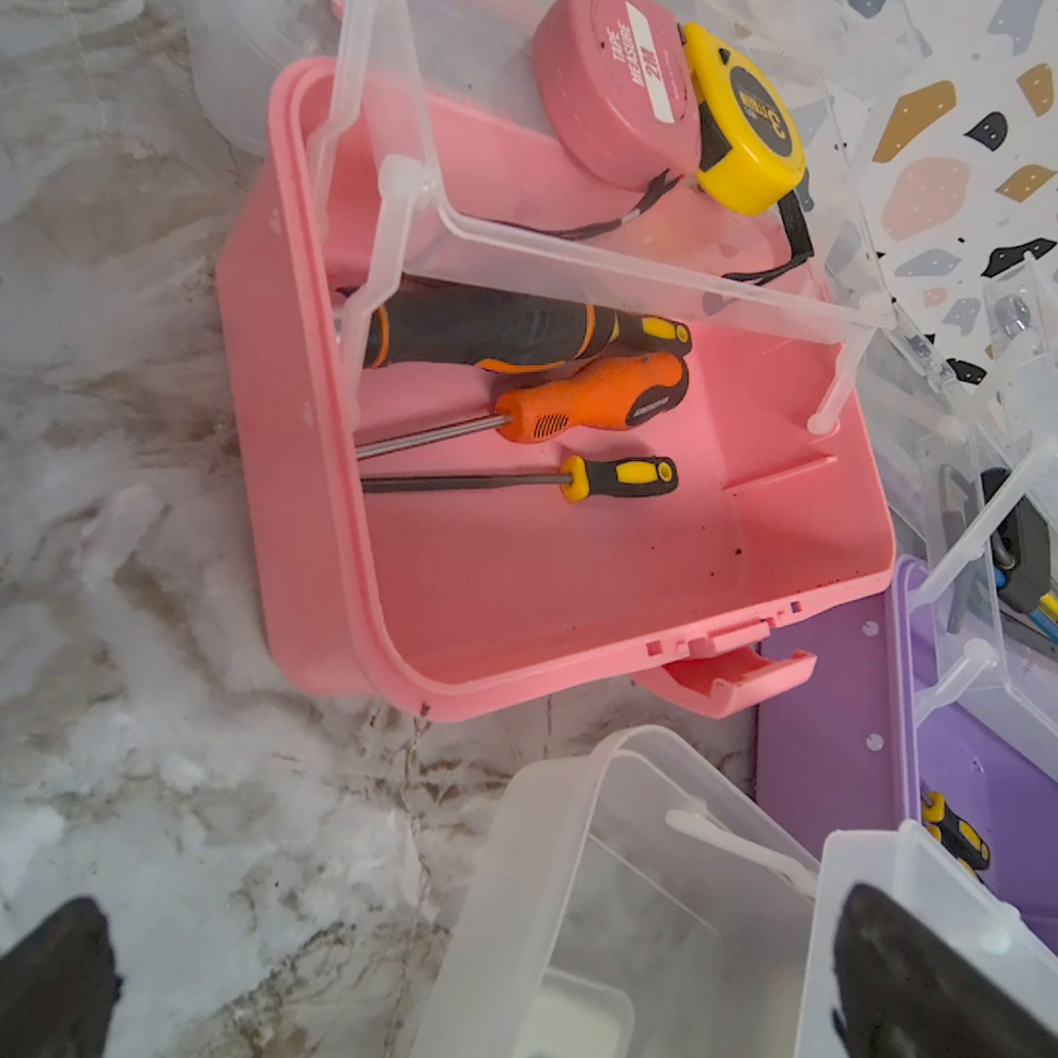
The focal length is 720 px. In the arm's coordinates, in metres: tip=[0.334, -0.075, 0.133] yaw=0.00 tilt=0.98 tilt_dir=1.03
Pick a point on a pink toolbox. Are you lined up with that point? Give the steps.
Pink toolbox: pixel (455, 603)
Going straight down, the gripper lands at: (188, 858)
Offset right in the picture ≈ 0.082 m
Offset up in the picture ≈ 0.073 m
Picture right, in the arm's axes = (cos(yaw), sin(yaw)) = (cos(0.00), sin(0.00)) = (1.000, 0.000)
Picture up, in the arm's axes = (-sin(yaw), cos(yaw)) = (0.000, 1.000)
Move = offset right × picture right + offset up × picture up = 0.082 × (1.000, 0.000) + 0.073 × (0.000, 1.000) = (0.082, 0.073) m
Goal = tip + move = (0.334, -0.075) + (0.082, 0.073) = (0.416, -0.002) m
Length of the move = √(0.082² + 0.073²) = 0.110 m
Lined up (within 0.02 m)? 0.110 ≥ 0.02, so no
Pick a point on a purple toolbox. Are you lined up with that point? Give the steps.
Purple toolbox: pixel (840, 768)
Going straight down, the gripper lands at: (188, 858)
Offset right in the picture ≈ 0.251 m
Offset up in the picture ≈ 0.023 m
Picture right, in the arm's axes = (cos(yaw), sin(yaw)) = (cos(0.00), sin(0.00)) = (1.000, 0.000)
Picture up, in the arm's axes = (-sin(yaw), cos(yaw)) = (0.000, 1.000)
Move = offset right × picture right + offset up × picture up = 0.251 × (1.000, 0.000) + 0.023 × (0.000, 1.000) = (0.251, 0.023) m
Goal = tip + move = (0.334, -0.075) + (0.251, 0.023) = (0.585, -0.052) m
Length of the move = √(0.251² + 0.023²) = 0.252 m
Lined up (within 0.02 m)? 0.252 ≥ 0.02, so no
